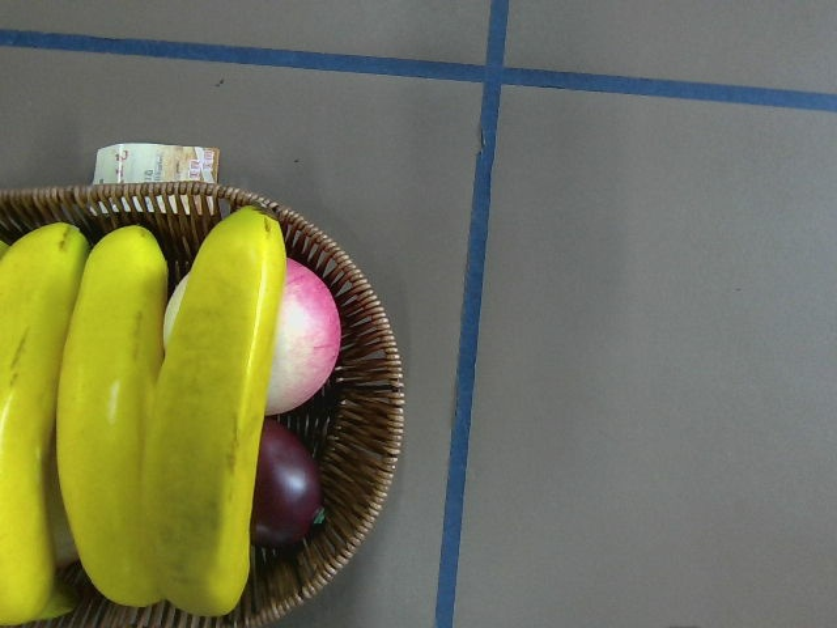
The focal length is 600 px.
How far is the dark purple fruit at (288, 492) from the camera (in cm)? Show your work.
Physical size ≈ 5.5 cm
Opposite edges: (283, 547), (295, 435)
Size in the image = √((295 − 283)² + (547 − 435)²) = 113 px
Depth = focal length × physical size ÷ size in the image = 600 × 5.5 ÷ 113 = 29.2 cm
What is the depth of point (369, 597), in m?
0.343
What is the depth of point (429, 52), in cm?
35.5
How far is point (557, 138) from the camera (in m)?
0.352
